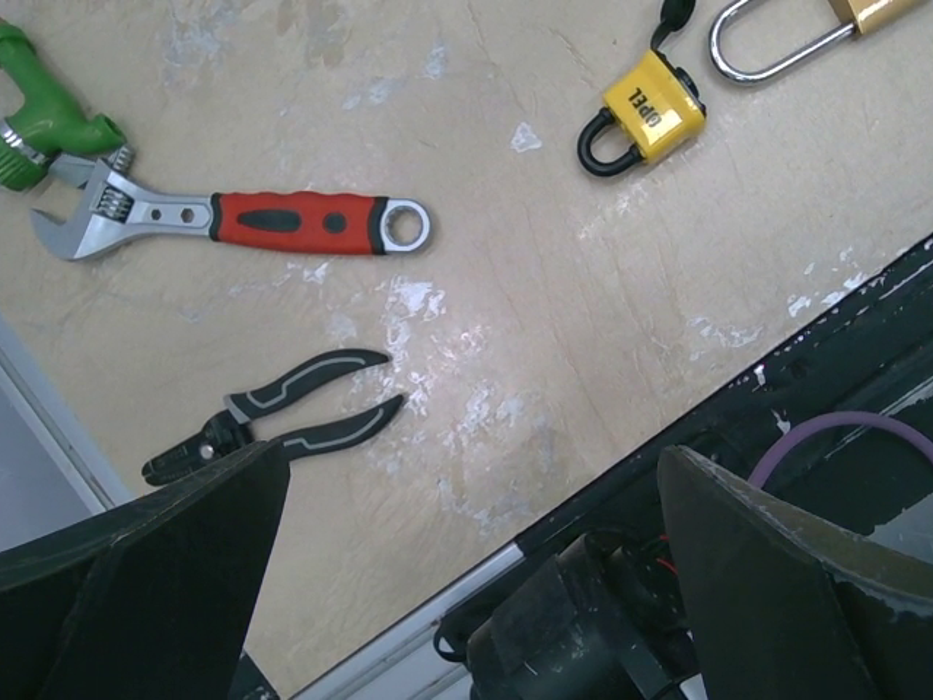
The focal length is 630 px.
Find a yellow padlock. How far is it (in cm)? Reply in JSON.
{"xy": [655, 108], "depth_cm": 32.1}
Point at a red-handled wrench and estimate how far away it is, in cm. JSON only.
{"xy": [302, 222], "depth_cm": 36.1}
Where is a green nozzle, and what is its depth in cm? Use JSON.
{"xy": [10, 146], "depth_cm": 36.8}
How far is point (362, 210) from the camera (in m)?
0.357
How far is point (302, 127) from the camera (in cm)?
37.4
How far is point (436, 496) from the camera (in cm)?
37.7
